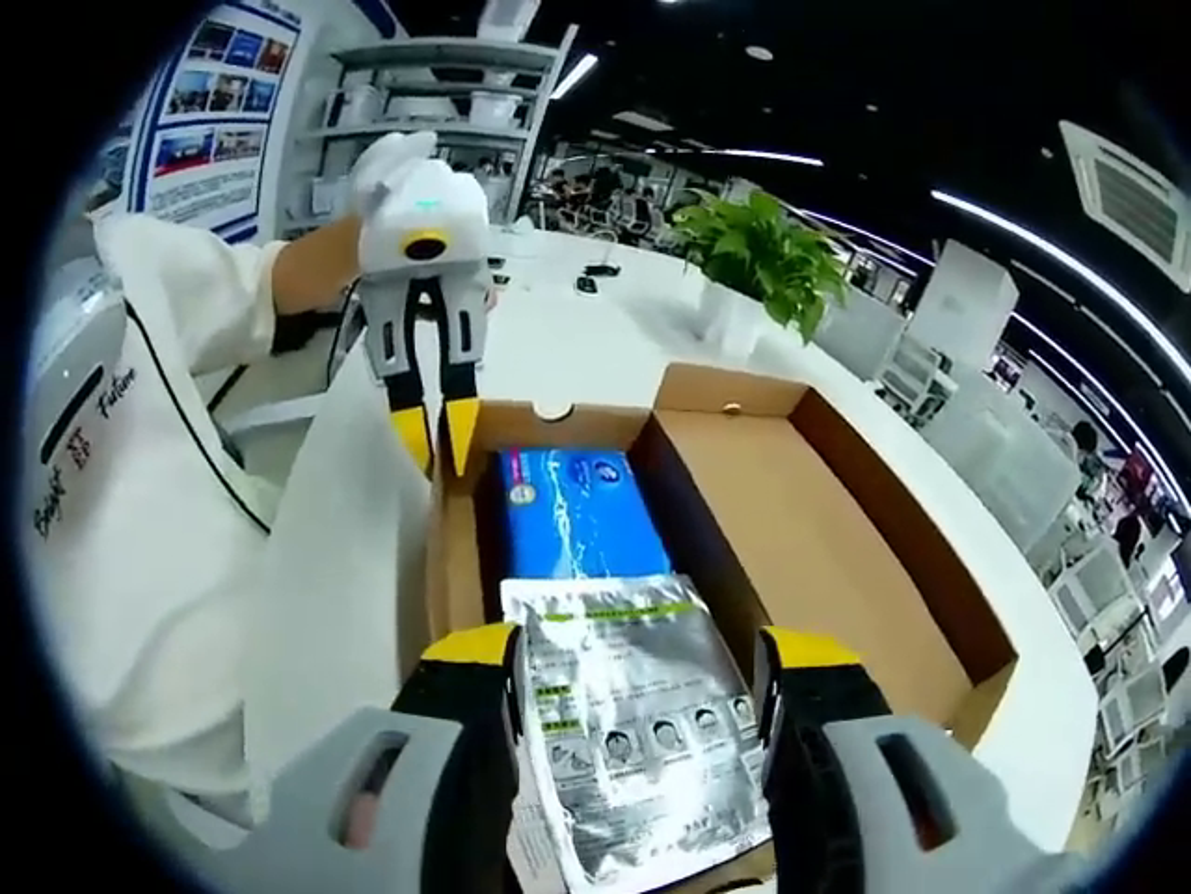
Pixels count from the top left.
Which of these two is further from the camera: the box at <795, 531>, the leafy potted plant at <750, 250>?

the leafy potted plant

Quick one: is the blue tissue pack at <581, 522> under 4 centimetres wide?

no

